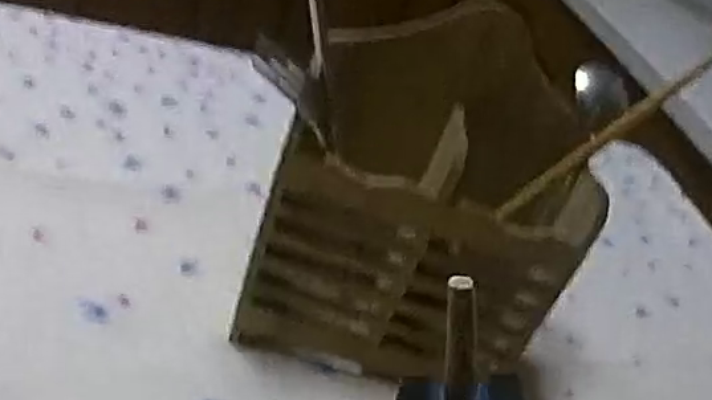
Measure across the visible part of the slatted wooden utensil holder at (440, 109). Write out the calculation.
Real span ~ 19.1 cm
Edges: (389, 376), (494, 1)
Apparent span = sqrt((494 - 389)**2 + (376 - 1)**2) = 389 px
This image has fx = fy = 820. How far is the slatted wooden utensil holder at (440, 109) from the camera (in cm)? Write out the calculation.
Depth = focal length * real span / apparent span = 820 * 19.1 / 389 = 40.3 cm
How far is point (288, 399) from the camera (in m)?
0.375
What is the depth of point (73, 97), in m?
0.499
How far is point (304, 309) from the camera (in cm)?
38.3
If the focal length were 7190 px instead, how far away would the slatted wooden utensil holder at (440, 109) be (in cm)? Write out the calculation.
Depth = focal length * real span / apparent span = 7190 * 19.1 / 389 = 353.0 cm
